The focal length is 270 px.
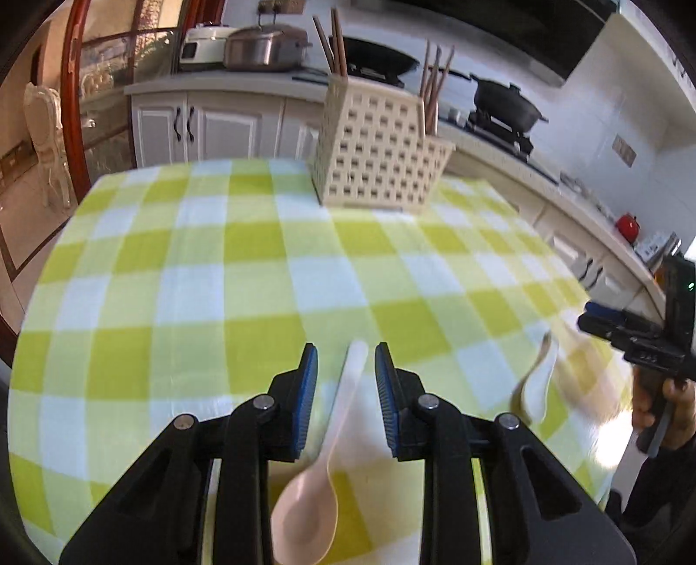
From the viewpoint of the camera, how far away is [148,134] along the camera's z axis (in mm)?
716

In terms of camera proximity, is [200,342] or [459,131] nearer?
[200,342]

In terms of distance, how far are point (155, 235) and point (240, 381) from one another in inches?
6.90

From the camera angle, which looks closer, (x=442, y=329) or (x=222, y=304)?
(x=222, y=304)

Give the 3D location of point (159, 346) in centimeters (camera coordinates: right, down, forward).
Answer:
(-12.8, 4.1, 14.8)

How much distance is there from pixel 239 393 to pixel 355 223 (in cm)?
21.5

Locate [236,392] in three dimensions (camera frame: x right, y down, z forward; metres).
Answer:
(-0.068, 0.065, 0.145)

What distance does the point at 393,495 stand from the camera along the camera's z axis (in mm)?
122

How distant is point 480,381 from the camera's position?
18.9 cm

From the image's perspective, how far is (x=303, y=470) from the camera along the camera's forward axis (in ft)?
0.403

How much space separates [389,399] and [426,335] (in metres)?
0.138

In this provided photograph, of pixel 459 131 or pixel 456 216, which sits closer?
pixel 456 216

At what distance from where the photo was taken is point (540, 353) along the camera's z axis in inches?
8.87

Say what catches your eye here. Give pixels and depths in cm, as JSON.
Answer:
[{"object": "cream basket", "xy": [379, 161], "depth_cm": 26.8}, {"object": "checked cloth", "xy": [244, 270], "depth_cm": 21.1}, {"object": "pale pink spoon", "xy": [324, 474], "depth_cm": 12.3}]

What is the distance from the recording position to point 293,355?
0.567 ft

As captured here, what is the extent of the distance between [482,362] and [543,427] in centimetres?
9.3

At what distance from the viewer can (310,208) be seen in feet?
0.963

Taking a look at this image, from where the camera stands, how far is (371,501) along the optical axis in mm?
117
